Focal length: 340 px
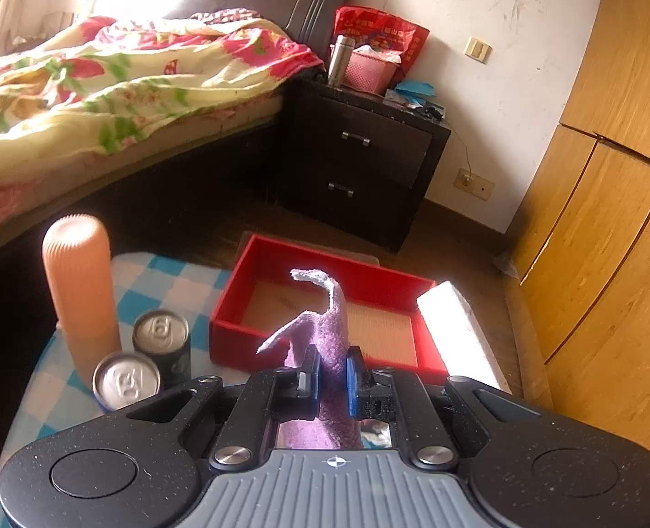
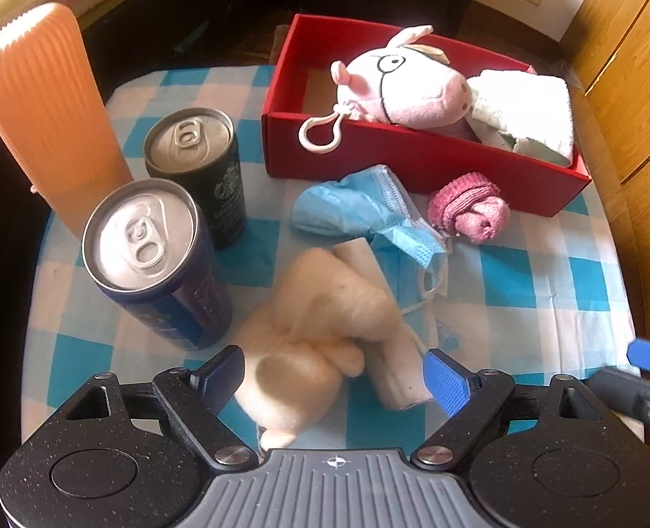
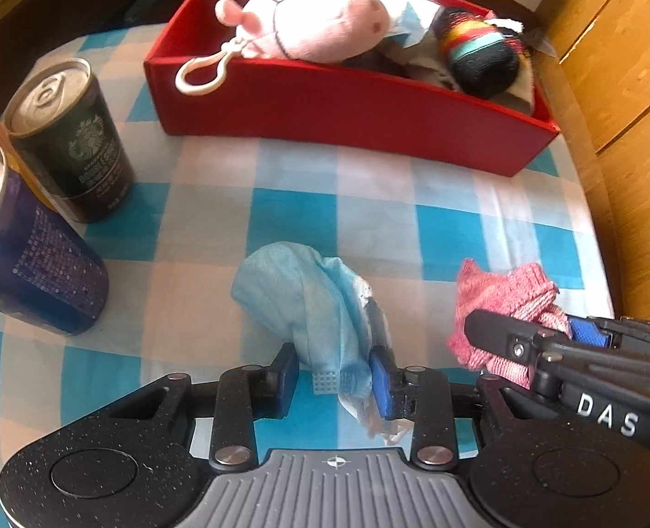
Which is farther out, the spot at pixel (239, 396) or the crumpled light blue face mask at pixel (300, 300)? The crumpled light blue face mask at pixel (300, 300)
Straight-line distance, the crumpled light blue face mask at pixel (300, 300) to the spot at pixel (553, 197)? 0.260 m
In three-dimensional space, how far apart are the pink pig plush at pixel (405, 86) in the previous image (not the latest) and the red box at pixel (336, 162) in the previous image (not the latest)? 0.082 m
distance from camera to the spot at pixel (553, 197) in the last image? 0.260 m
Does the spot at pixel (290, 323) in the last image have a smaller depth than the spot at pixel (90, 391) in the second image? Nope
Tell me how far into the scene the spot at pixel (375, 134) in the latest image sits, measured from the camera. 0.222 m
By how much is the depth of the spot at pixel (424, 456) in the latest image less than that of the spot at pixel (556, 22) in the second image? 0.786 m
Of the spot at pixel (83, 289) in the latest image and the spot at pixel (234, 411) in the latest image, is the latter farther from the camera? Nope
